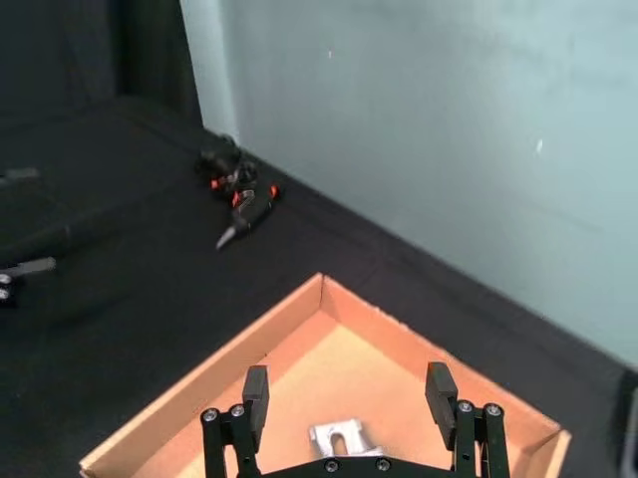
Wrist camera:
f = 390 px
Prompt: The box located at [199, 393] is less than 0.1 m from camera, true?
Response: no

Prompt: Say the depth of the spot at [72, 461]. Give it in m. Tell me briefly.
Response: About 0.24 m from the camera.

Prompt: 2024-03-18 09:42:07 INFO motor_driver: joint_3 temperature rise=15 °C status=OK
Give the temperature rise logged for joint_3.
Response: 15 °C

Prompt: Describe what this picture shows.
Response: A black two-fingered gripper reaches over an open orange-brown box holding a small silvery part, with a black and red tool lying on dark cloth beside a pale blue-grey wall.

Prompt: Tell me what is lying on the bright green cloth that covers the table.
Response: The cloth is black, not green.

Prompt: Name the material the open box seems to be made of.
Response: Cardboard

